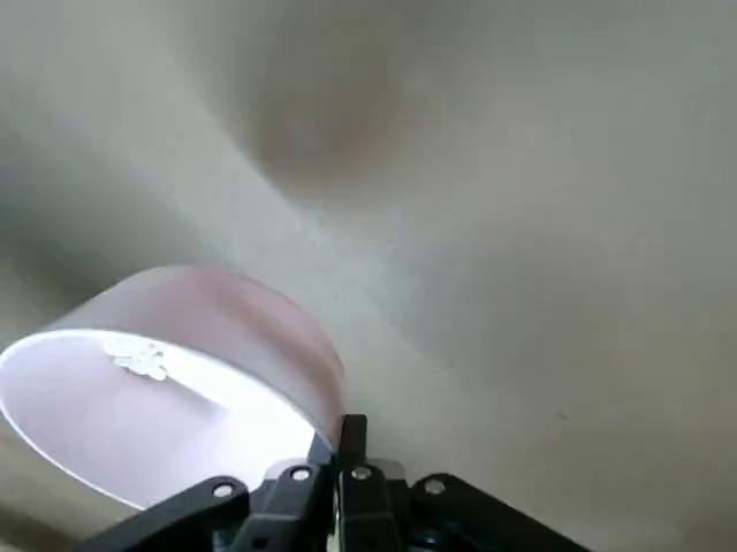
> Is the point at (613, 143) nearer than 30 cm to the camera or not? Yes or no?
yes
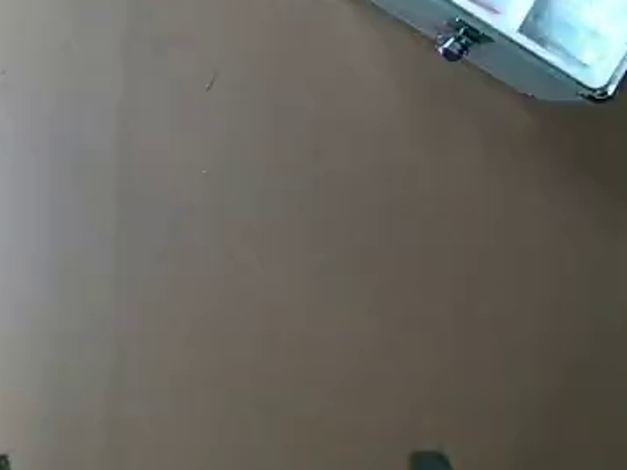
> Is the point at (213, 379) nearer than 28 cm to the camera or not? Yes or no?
no
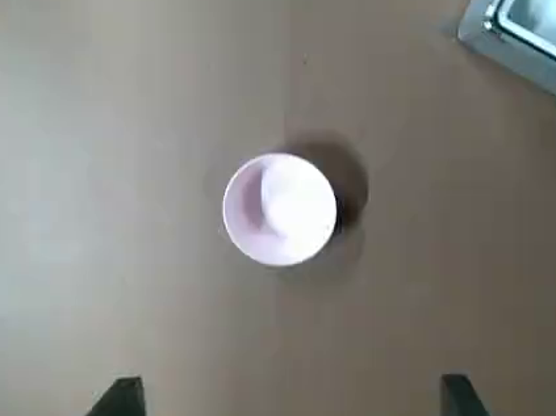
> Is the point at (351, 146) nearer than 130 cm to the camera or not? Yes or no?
yes
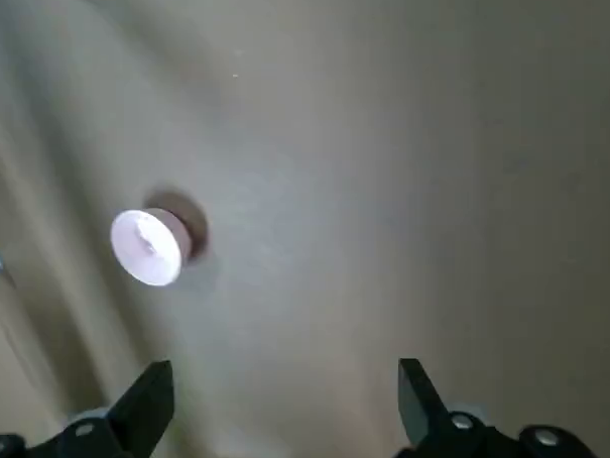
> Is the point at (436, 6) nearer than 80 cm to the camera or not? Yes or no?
yes
